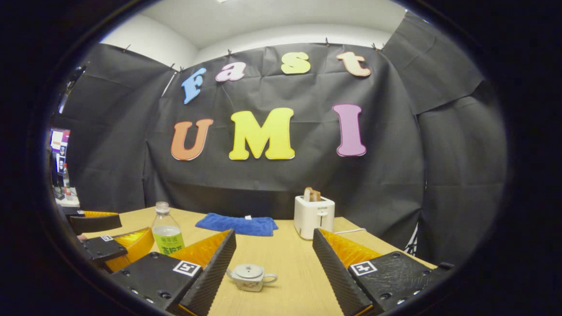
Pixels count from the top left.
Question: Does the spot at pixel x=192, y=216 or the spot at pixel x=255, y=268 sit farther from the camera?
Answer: The spot at pixel x=192, y=216

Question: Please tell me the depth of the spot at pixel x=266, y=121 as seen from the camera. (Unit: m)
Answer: 0.882m

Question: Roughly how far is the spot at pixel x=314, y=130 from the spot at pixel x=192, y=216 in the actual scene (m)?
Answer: 0.862m

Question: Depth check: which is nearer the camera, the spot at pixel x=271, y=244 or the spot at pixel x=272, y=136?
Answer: The spot at pixel x=271, y=244

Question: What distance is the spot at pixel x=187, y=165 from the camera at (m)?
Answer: 0.904m

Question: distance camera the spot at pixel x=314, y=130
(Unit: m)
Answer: 0.820m

